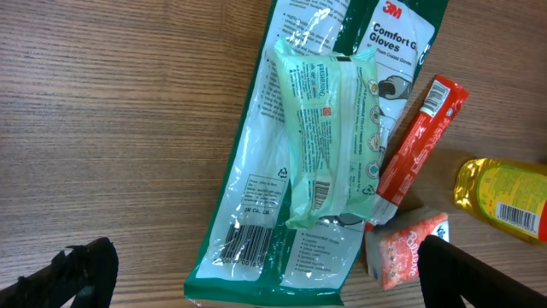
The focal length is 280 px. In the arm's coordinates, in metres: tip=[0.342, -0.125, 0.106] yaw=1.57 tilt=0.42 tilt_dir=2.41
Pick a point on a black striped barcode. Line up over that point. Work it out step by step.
Black striped barcode: pixel (248, 238)
Spot straight below the gripper: (231, 181)
Error right in the picture ≈ 0.012 m
Error up in the picture ≈ -0.045 m
Picture right, in the arm's axes = (cos(yaw), sin(yaw)) = (cos(1.57), sin(1.57)) = (0.001, 1.000)
Picture up, in the arm's axes = (-sin(yaw), cos(yaw)) = (-1.000, 0.001)
Move = error right × picture right + error up × picture up = 0.012 × (0.001, 1.000) + (-0.045) × (-1.000, 0.001) = (0.045, 0.012) m
New position = tip + move = (0.342, -0.125) + (0.045, 0.012) = (0.387, -0.113) m
Length of the move = √(0.045² + 0.012²) = 0.047 m
Already lined up (within 0.02 m)? 0.047 ≥ 0.02, so no
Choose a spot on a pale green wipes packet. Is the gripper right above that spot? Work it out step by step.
Pale green wipes packet: pixel (327, 82)
Spot straight below the gripper: (231, 181)
Error right in the picture ≈ 0.060 m
Error up in the picture ≈ 0.067 m
Picture right, in the arm's axes = (cos(yaw), sin(yaw)) = (cos(1.57), sin(1.57)) = (0.001, 1.000)
Picture up, in the arm's axes = (-sin(yaw), cos(yaw)) = (-1.000, 0.001)
Move = error right × picture right + error up × picture up = 0.060 × (0.001, 1.000) + 0.067 × (-1.000, 0.001) = (-0.067, 0.060) m
New position = tip + move = (0.342, -0.125) + (-0.067, 0.060) = (0.275, -0.065) m
Length of the move = √((-0.067)² + 0.060²) = 0.090 m
Lined up (within 0.02 m)? 0.090 ≥ 0.02, so no
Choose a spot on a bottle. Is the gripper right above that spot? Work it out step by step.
Bottle: pixel (500, 189)
Spot straight below the gripper: (231, 181)
Error right in the picture ≈ 0.221 m
Error up in the picture ≈ -0.015 m
Picture right, in the arm's axes = (cos(yaw), sin(yaw)) = (cos(1.57), sin(1.57)) = (0.001, 1.000)
Picture up, in the arm's axes = (-sin(yaw), cos(yaw)) = (-1.000, 0.001)
Move = error right × picture right + error up × picture up = 0.221 × (0.001, 1.000) + (-0.015) × (-1.000, 0.001) = (0.015, 0.221) m
New position = tip + move = (0.342, -0.125) + (0.015, 0.221) = (0.357, 0.096) m
Length of the move = √(0.015² + 0.221²) = 0.222 m
Lined up (within 0.02 m)? 0.222 ≥ 0.02, so no
